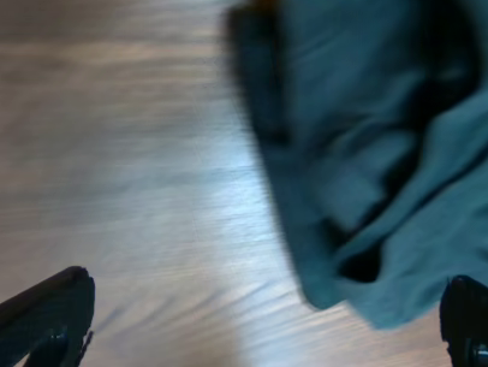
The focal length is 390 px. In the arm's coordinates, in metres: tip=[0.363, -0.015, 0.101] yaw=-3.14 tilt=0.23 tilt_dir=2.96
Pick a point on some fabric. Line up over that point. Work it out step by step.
Fabric: at (446, 70)
Spot straight below the gripper: (217, 113)
Gap right in the picture ≈ 0.098 m
Gap up in the picture ≈ 0.026 m
Picture right, in the arm's axes = (cos(yaw), sin(yaw)) = (cos(-3.14), sin(-3.14)) = (-1.000, -0.002)
Picture up, in the arm's axes = (-sin(yaw), cos(yaw)) = (0.002, -1.000)
Move = gap right × picture right + gap up × picture up = 0.098 × (-1.000, -0.002) + 0.026 × (0.002, -1.000) = (-0.098, -0.026) m
New position = tip + move = (0.363, -0.015) + (-0.098, -0.026) = (0.265, -0.041) m
Distance to move = √((-0.098)² + (-0.026)²) = 0.101 m
Lined up already (within 0.02 m)? 0.101 ≥ 0.02, so no
